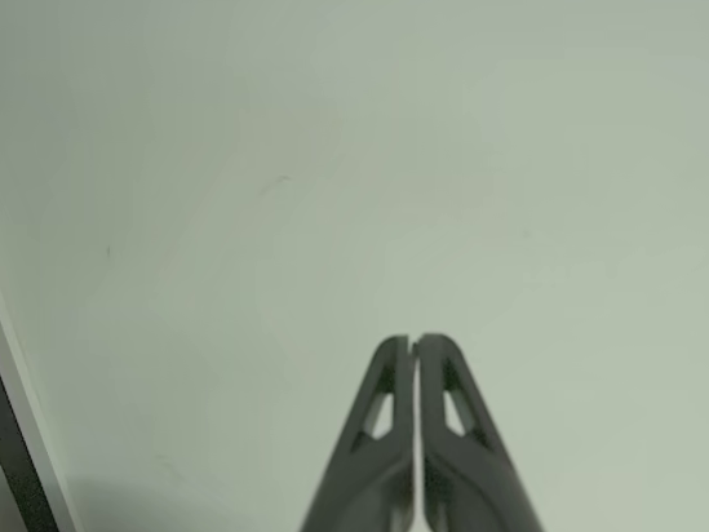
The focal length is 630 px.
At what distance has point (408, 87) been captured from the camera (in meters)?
0.56

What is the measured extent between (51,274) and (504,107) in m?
0.48

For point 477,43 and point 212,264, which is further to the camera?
point 212,264

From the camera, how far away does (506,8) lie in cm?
52.8

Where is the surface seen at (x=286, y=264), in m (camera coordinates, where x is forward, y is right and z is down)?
(0.639, -0.067, -0.002)

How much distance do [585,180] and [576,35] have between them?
0.13 m

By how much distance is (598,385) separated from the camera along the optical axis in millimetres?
666

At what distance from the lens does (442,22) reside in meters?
0.54

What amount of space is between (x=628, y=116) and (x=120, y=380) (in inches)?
23.14

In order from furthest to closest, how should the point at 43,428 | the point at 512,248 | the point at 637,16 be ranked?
the point at 43,428, the point at 512,248, the point at 637,16

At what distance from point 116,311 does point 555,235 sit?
17.95 inches

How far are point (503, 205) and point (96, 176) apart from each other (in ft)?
1.26

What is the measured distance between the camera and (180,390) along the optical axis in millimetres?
713

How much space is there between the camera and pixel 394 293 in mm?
642

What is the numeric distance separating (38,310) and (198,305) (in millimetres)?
173

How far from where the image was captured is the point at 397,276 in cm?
63.4

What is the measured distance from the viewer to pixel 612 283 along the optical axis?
618mm

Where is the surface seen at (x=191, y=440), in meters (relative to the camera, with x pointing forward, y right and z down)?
(0.741, -0.189, 0.205)

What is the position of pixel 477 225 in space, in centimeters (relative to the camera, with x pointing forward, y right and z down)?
(60.5, 11.8, -3.9)

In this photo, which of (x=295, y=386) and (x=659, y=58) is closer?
(x=659, y=58)

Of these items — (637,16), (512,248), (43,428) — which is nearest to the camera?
(637,16)

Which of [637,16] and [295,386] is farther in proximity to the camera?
[295,386]

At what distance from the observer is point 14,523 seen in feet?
2.60
